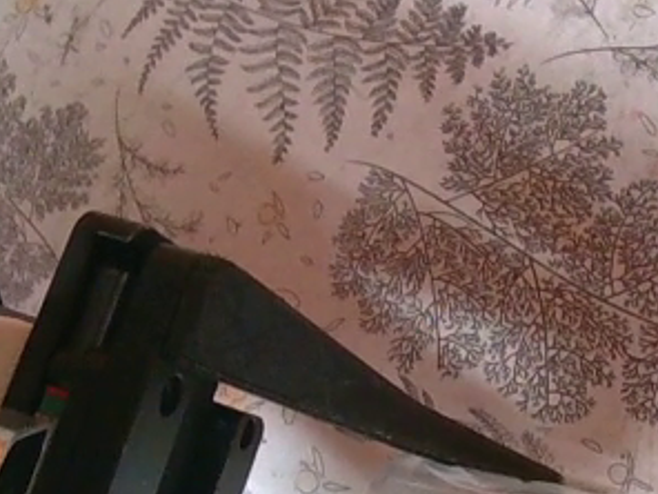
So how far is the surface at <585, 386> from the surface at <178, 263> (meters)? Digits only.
0.139
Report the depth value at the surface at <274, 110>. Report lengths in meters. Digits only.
0.321
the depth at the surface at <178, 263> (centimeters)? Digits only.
16.4
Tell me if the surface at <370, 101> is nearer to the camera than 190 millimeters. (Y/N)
N
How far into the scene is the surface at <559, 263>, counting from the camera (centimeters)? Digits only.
26.2
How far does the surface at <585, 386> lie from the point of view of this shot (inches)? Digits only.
9.8
